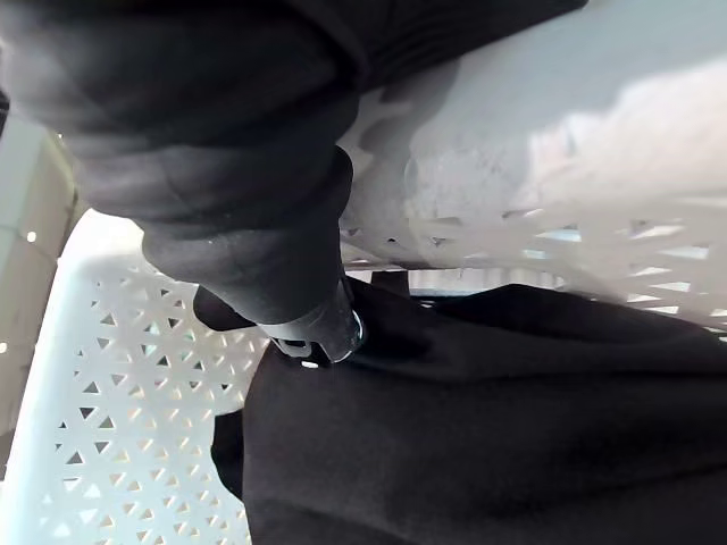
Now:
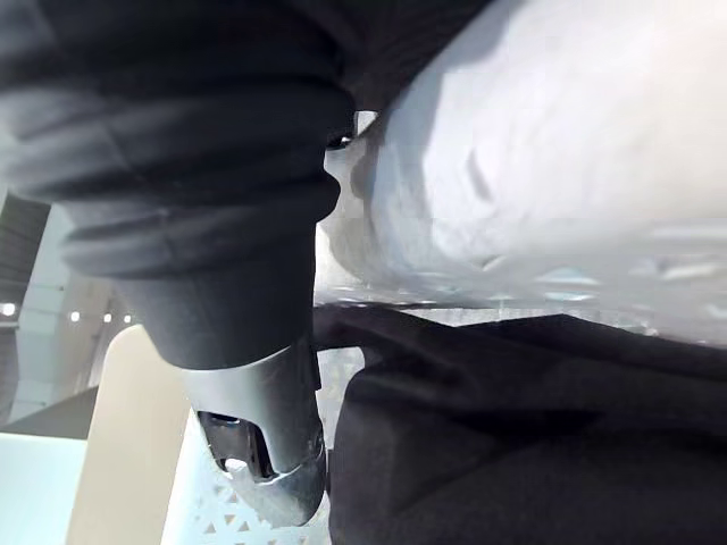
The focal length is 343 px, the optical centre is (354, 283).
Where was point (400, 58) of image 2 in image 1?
on the gripper
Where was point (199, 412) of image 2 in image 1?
on the gripper
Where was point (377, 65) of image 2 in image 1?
on the gripper
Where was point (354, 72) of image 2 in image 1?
on the gripper
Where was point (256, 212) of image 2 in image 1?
on the gripper
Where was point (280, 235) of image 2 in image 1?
on the gripper
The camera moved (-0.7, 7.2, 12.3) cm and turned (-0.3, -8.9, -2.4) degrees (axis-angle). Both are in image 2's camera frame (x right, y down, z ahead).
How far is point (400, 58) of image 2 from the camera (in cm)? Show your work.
Same point in image 1: it moves with the camera, so can't triangulate
Depth by eye ≈ 6.5 cm
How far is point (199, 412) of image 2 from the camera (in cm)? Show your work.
Same point in image 1: it moves with the camera, so can't triangulate
Depth by eye ≈ 7.9 cm
